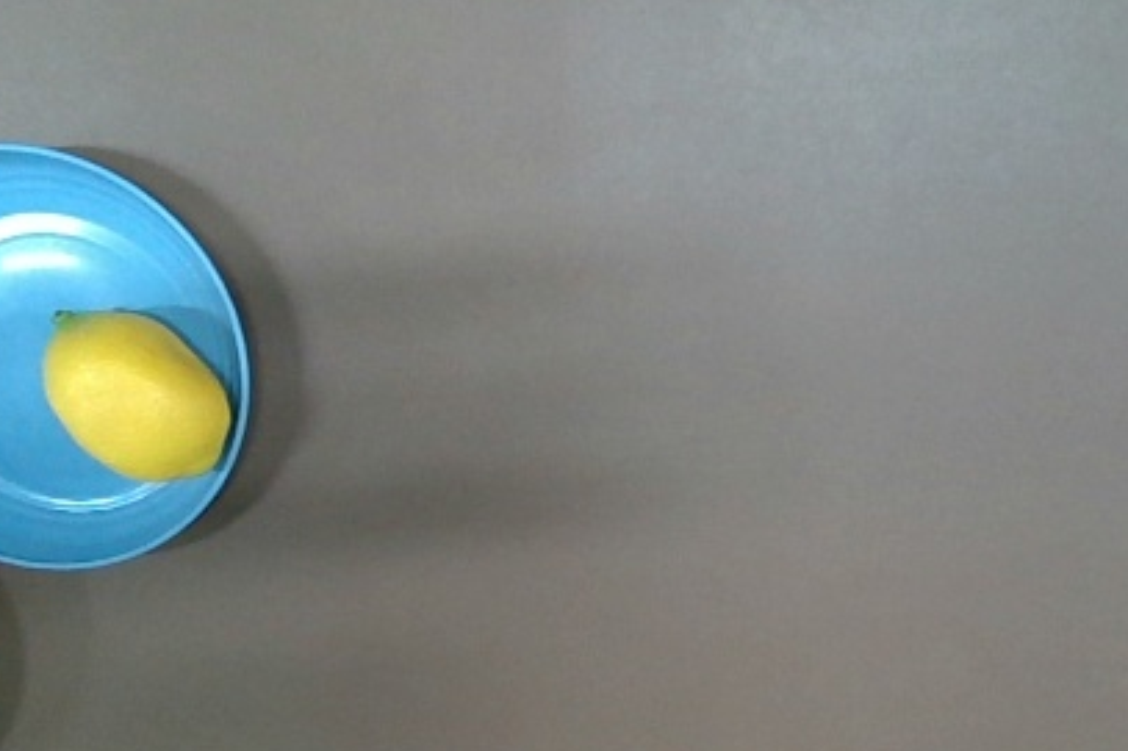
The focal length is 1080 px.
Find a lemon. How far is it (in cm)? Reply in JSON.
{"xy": [128, 386], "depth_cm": 45.3}
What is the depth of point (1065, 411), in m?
0.521
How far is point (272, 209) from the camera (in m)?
0.496
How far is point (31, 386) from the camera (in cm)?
50.6
